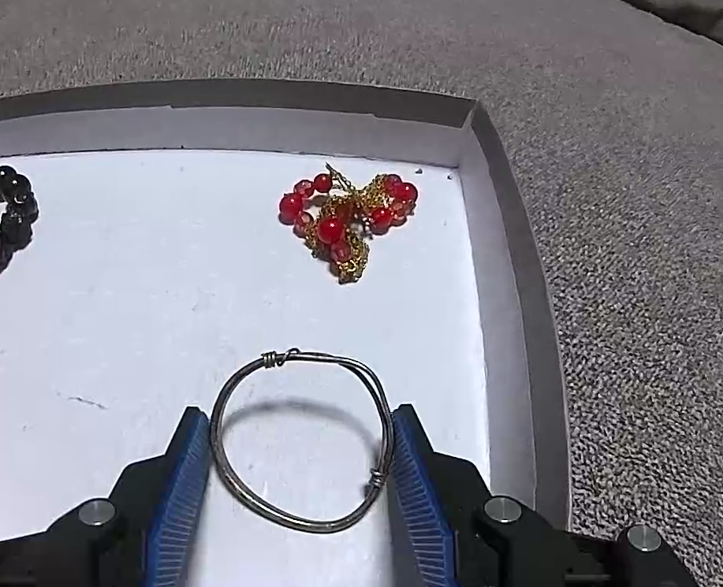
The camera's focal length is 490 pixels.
Okay, pixel (340,124) versus pixel (341,354): which one's closer to the camera? -> Of pixel (340,124) and pixel (341,354), nearest the camera position is pixel (341,354).
Is the separation between pixel (467,501) and the camera under 4 cm? Answer yes or no. -> No
i need the depth for pixel (13,295) -> The range from the camera to pixel (13,295) is 15 cm.
Estimate the true distance between pixel (467,501) and pixel (189,160). -> A string stretched from pixel (467,501) to pixel (189,160) would measure 18 cm.
Tell me the distance between pixel (341,354) and pixel (13,295). -> Measured in 3D, the distance from pixel (341,354) to pixel (13,295) is 12 cm.
